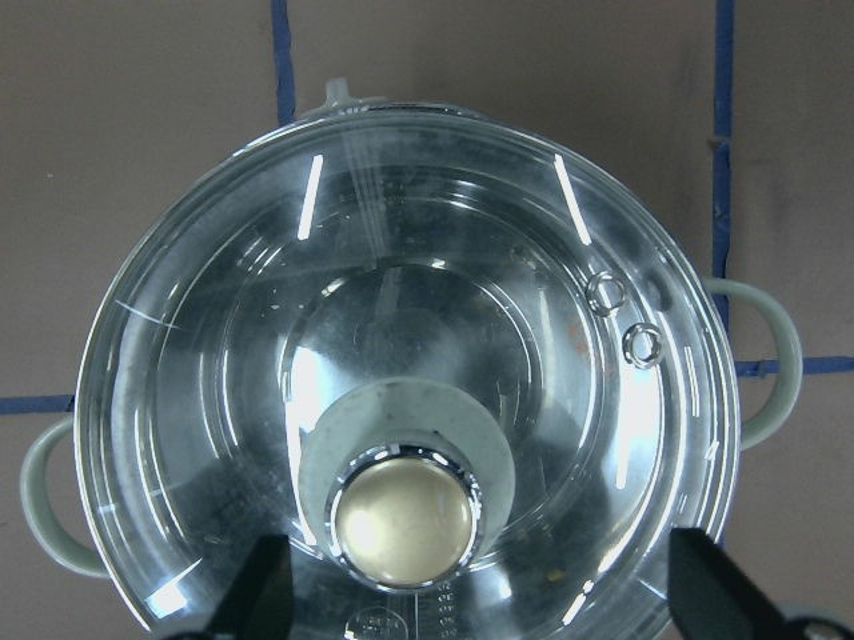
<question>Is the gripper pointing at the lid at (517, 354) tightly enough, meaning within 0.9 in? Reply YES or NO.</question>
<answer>NO</answer>
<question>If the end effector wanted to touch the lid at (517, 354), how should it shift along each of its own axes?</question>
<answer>0.9 in to the right; 1.4 in up; 3.8 in forward</answer>
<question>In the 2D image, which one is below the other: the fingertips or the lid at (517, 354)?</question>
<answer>the fingertips</answer>
